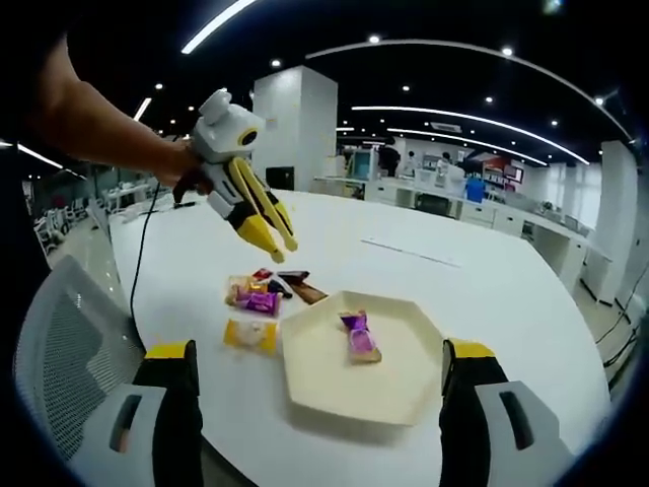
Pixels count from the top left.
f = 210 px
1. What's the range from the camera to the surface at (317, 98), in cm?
Its depth is about 271.3 cm.
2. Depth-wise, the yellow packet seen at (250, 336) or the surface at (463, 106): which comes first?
It looks like the yellow packet seen at (250, 336) is nearer.
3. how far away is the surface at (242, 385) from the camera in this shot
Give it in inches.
Maybe 7.6 in.
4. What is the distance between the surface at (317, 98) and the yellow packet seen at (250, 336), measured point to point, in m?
roughly 3.445 m
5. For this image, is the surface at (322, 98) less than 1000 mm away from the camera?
No.
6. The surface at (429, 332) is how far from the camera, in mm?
Maybe 245 mm.
